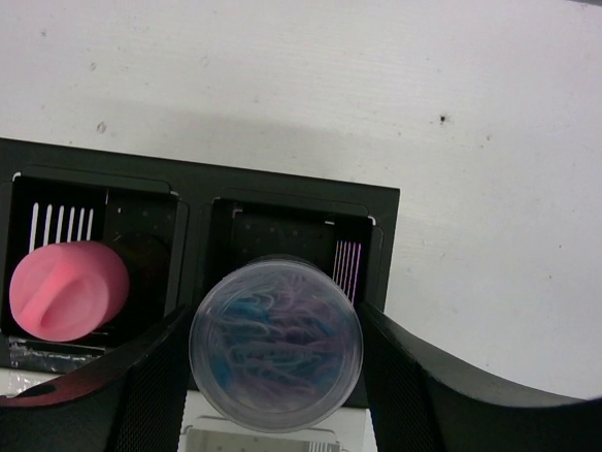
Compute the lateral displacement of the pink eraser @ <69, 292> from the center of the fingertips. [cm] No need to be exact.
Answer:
The off-center distance of the pink eraser @ <69, 292> from the gripper centerline is 8 cm to the left.
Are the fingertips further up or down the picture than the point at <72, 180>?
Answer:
In the picture, the fingertips appear further down.
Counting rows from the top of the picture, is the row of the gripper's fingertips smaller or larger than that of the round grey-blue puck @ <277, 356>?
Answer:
The row number is smaller for the gripper's fingertips.
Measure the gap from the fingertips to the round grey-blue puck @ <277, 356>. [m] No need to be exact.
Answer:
Measured at the fingertips, my distance to the round grey-blue puck @ <277, 356> is 0.02 m.
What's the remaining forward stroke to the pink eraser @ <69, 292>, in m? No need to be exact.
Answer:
Moving straight along its axis, the tool tip reaches the level of the pink eraser @ <69, 292> after 0.01 m.
